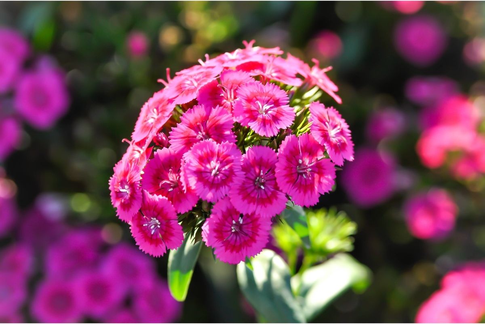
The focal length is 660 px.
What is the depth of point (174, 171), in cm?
21.5
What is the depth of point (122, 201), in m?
0.223
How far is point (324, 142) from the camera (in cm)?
21.9
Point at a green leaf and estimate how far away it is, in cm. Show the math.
Pixel: (182, 267)
Opposite edges: (175, 298), (190, 235)
Apparent span = √((190 - 175)² + (298 - 235)²) = 65 px
Physical span ≈ 2.5 cm
Distance = focal length × physical span / apparent span = 660 × 2.5 / 65 = 25.4 cm
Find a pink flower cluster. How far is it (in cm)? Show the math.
Pixel: (229, 152)
Opposite edges: (123, 220), (334, 84)
Apparent span = √((334 - 123)² + (220 - 84)²) = 251 px
Physical span ≈ 8.3 cm
Distance = focal length × physical span / apparent span = 660 × 8.3 / 251 = 21.8 cm
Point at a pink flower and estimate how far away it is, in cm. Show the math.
Pixel: (304, 170)
Opposite edges: (293, 135), (313, 204)
Apparent span = √((313 - 293)² + (204 - 135)²) = 72 px
Physical span ≈ 2.3 cm
Distance = focal length × physical span / apparent span = 660 × 2.3 / 72 = 21.1 cm
